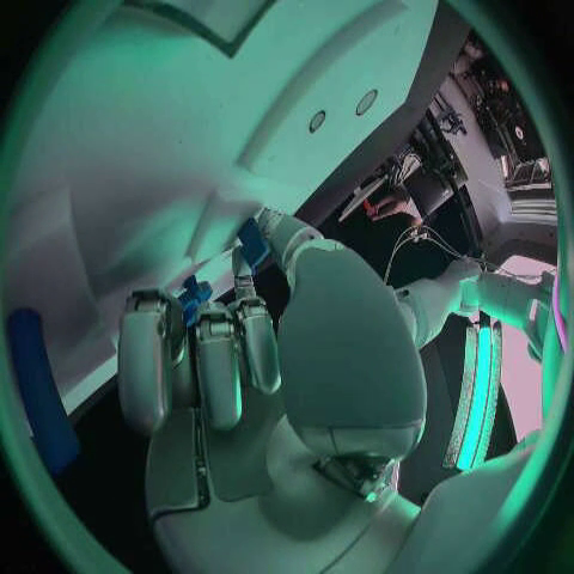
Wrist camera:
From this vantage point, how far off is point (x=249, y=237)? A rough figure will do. 12 centimetres
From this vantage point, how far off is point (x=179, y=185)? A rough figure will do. 6 centimetres
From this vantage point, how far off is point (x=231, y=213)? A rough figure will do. 10 centimetres
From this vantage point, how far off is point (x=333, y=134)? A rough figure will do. 10 centimetres
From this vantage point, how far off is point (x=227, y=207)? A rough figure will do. 9 centimetres
